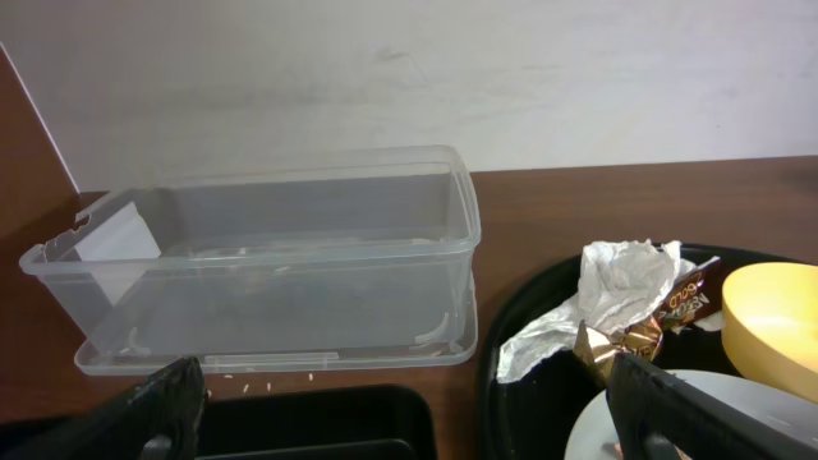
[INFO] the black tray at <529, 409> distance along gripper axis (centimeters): 11.9
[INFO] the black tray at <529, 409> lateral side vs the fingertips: right
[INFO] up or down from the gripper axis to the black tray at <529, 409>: down
